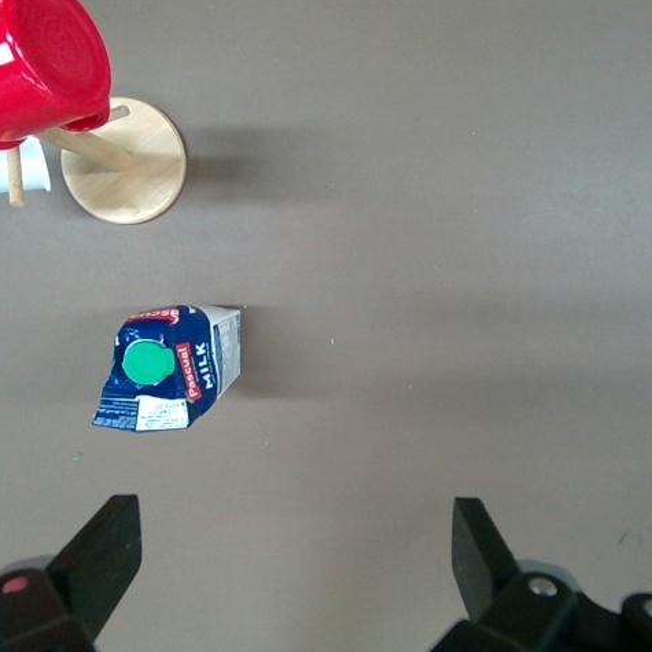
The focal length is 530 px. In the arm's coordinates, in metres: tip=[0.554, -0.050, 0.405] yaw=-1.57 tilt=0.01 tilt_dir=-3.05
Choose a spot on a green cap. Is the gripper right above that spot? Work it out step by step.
Green cap: at (150, 360)
Going straight down, the gripper lands at: (320, 348)
Error right in the picture ≈ -0.116 m
Error up in the picture ≈ 0.020 m, ignoring height (the point only appears below the landing spot because of the viewpoint)
Picture right, in the arm's axes = (cos(yaw), sin(yaw)) = (cos(-1.57), sin(-1.57)) = (0.001, -1.000)
Picture up, in the arm's axes = (-sin(yaw), cos(yaw)) = (1.000, 0.001)
Move = error right · picture right + error up · picture up = -0.116 · (0.001, -1.000) + 0.020 · (1.000, 0.001) = (0.020, 0.116) m
Target = tip + move = (0.554, -0.050) + (0.020, 0.116) = (0.574, 0.066) m
Length of the move = √(0.020² + 0.116²) = 0.118 m
Lined up (within 0.02 m)? 0.118 ≥ 0.02, so no
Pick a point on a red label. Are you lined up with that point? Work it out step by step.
Red label: at (183, 350)
Going straight down, the gripper lands at: (320, 348)
Error right in the picture ≈ -0.103 m
Error up in the picture ≈ 0.022 m
Picture right, in the arm's axes = (cos(yaw), sin(yaw)) = (cos(-1.57), sin(-1.57)) = (0.001, -1.000)
Picture up, in the arm's axes = (-sin(yaw), cos(yaw)) = (1.000, 0.001)
Move = error right · picture right + error up · picture up = -0.103 · (0.001, -1.000) + 0.022 · (1.000, 0.001) = (0.022, 0.103) m
Target = tip + move = (0.554, -0.050) + (0.022, 0.103) = (0.576, 0.053) m
Length of the move = √(0.022² + 0.103²) = 0.105 m
Lined up (within 0.02 m)? 0.105 ≥ 0.02, so no
